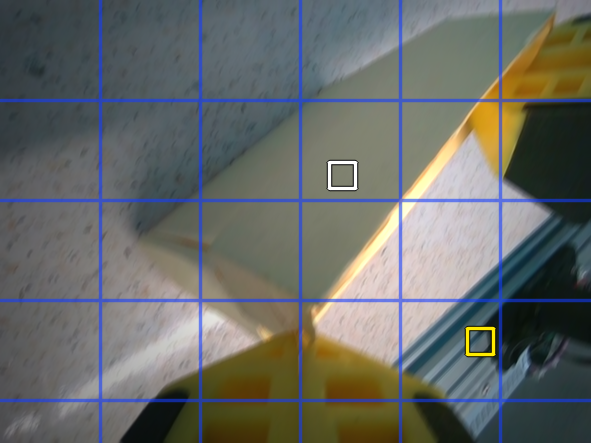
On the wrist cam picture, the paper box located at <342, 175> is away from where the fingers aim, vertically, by 0.035 m up.
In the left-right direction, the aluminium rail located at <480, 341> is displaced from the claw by 0.195 m right.
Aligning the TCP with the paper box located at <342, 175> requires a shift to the right.
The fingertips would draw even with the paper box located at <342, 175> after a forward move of 0.037 m.
